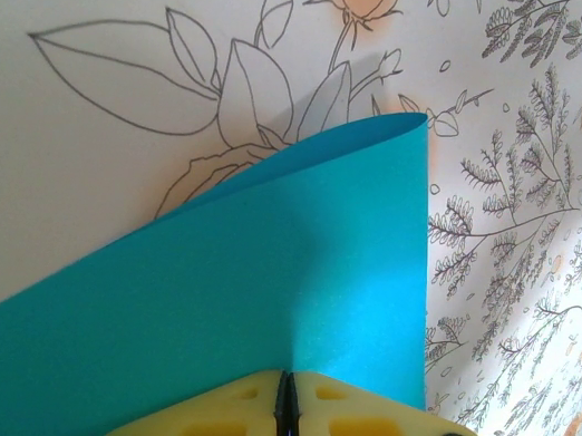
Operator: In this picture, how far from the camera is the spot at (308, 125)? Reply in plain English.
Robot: The distance between the lens and the spot at (308, 125) is 3.2 inches.
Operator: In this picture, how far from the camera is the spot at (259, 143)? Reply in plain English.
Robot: The distance between the lens and the spot at (259, 143) is 2.9 inches.
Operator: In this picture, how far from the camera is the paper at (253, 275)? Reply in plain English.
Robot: The distance between the lens and the paper at (253, 275) is 3.0 inches.
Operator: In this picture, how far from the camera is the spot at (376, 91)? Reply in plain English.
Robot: The distance between the lens and the spot at (376, 91) is 3.5 inches.
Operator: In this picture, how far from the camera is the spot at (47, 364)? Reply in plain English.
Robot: The distance between the lens and the spot at (47, 364) is 2.3 inches.
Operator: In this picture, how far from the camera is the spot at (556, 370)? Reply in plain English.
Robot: The distance between the lens and the spot at (556, 370) is 9.7 inches.
